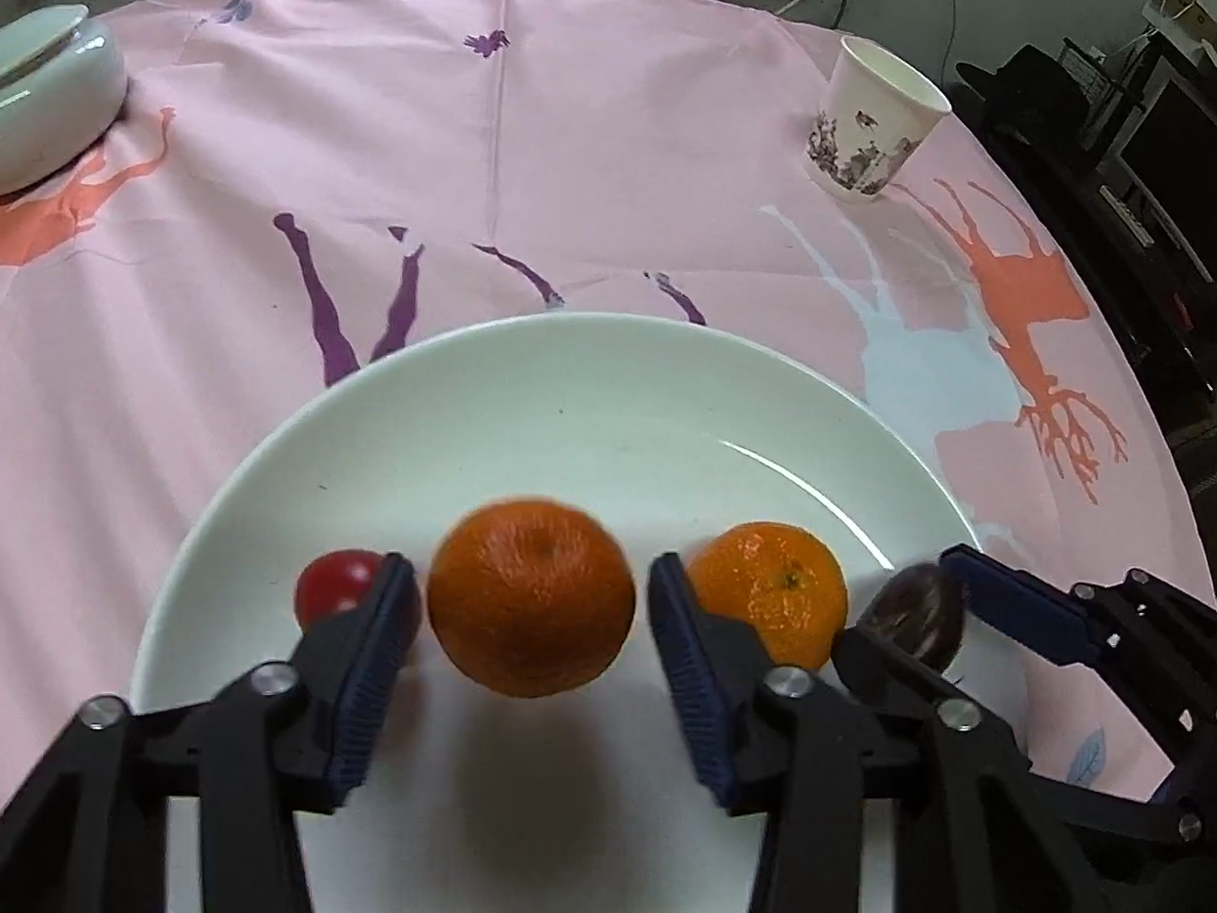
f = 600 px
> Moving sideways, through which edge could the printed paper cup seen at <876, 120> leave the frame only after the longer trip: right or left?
left
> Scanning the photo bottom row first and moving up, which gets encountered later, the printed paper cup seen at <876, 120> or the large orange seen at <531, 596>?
the printed paper cup
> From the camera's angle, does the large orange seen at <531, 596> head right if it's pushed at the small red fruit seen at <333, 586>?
no
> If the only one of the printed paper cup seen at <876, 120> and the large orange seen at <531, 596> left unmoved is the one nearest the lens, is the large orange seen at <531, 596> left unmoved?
yes
